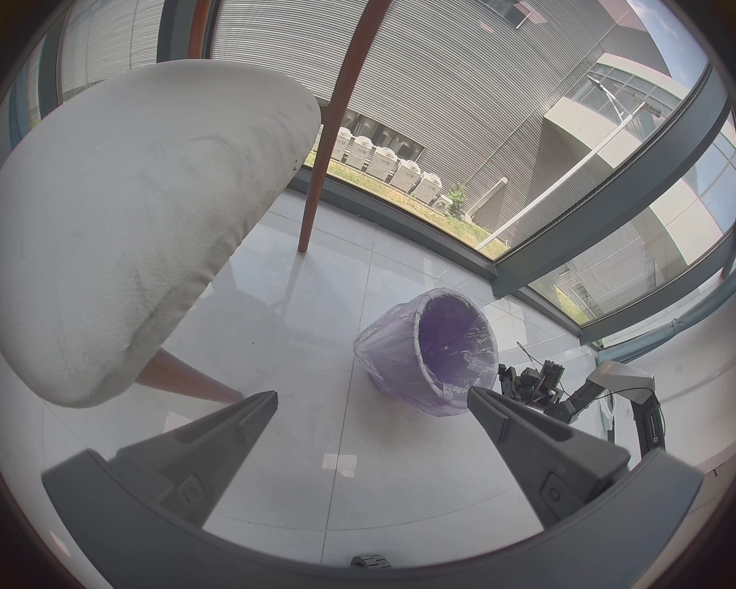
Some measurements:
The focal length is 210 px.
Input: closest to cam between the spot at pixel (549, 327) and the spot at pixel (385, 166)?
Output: spot at pixel (385, 166)
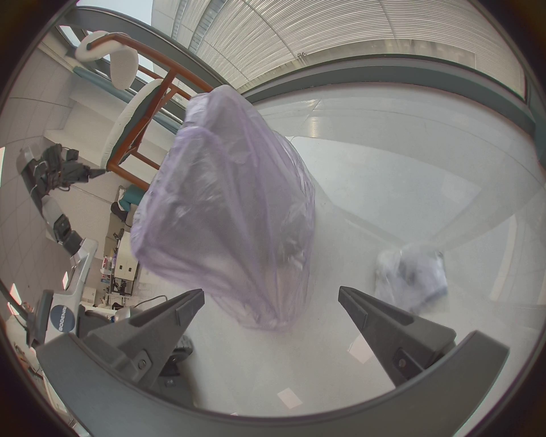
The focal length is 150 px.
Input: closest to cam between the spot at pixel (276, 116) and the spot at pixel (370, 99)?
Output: spot at pixel (370, 99)
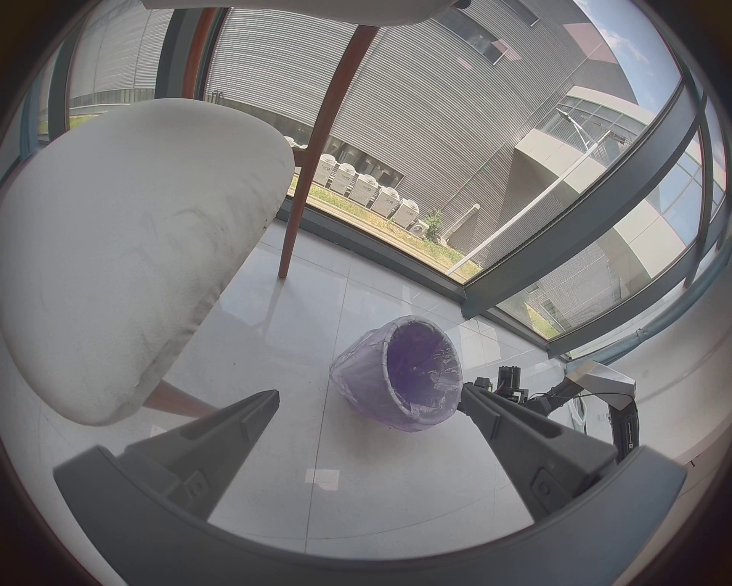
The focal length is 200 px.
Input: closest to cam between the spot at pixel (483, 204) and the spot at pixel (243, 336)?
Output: spot at pixel (243, 336)
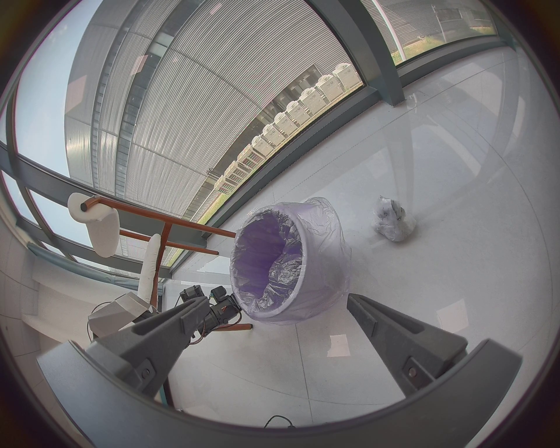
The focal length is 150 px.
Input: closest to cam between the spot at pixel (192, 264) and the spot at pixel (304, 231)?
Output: spot at pixel (304, 231)
